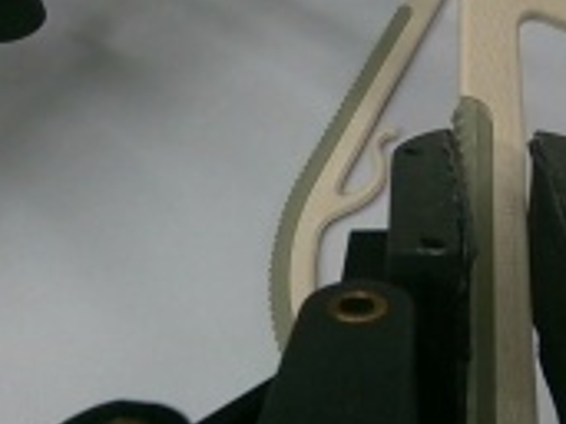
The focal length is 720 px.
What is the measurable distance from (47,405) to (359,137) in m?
0.11

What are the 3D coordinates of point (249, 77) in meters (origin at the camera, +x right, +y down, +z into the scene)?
(-0.010, -0.044, 0.239)

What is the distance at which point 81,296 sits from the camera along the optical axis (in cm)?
22.7

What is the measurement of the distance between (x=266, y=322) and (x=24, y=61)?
0.16 meters

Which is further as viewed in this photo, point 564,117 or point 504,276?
point 564,117

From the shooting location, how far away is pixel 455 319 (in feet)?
0.24

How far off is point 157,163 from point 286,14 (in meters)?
0.07

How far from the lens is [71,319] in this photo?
224 millimetres

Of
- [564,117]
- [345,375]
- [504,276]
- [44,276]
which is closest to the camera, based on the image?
[345,375]

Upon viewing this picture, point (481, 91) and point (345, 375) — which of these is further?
point (481, 91)

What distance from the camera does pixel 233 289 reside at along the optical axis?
205 millimetres

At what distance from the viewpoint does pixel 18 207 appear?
255 millimetres

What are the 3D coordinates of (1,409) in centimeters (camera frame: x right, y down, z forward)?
(-7.4, 5.3, 22.0)

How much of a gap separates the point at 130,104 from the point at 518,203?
0.19 m

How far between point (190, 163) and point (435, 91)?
79 millimetres

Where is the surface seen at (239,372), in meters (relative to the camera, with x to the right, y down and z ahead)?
(-0.010, 0.041, 0.193)

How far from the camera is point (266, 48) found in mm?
242

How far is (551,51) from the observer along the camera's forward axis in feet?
0.64

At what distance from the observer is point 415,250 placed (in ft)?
0.24

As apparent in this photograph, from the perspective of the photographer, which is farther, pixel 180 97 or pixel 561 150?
pixel 180 97

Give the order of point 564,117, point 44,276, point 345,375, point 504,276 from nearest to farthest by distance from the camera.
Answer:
point 345,375, point 504,276, point 564,117, point 44,276

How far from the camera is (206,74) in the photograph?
248mm

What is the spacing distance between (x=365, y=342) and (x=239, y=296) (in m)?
0.14
